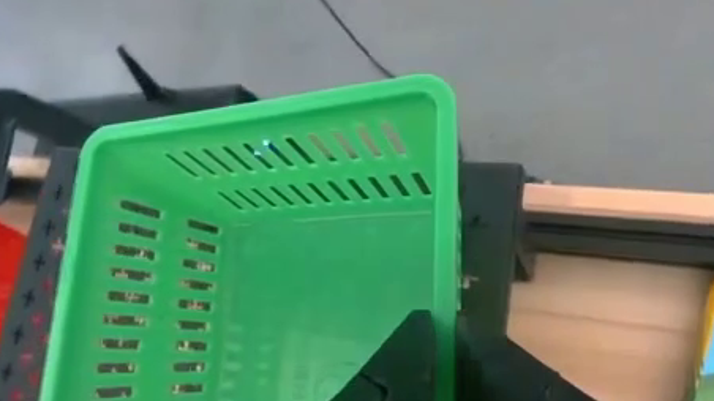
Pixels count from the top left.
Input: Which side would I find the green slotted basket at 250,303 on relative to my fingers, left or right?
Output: Left
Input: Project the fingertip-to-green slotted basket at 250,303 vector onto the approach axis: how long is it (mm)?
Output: 64 millimetres
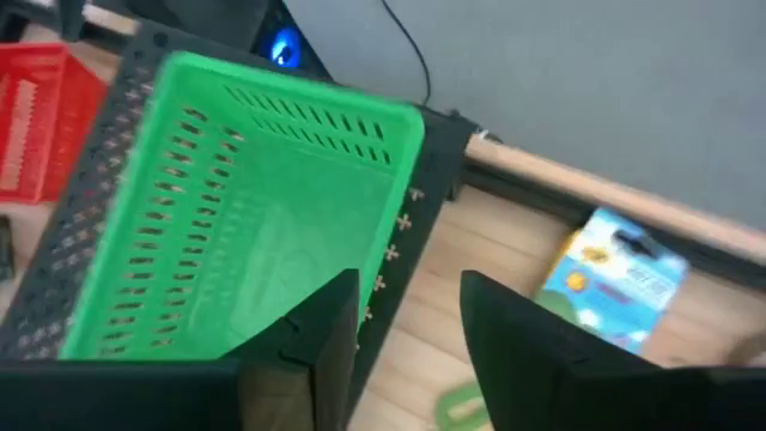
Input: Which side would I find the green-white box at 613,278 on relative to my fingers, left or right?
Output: Right
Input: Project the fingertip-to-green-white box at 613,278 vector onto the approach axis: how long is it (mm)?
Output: 139 millimetres
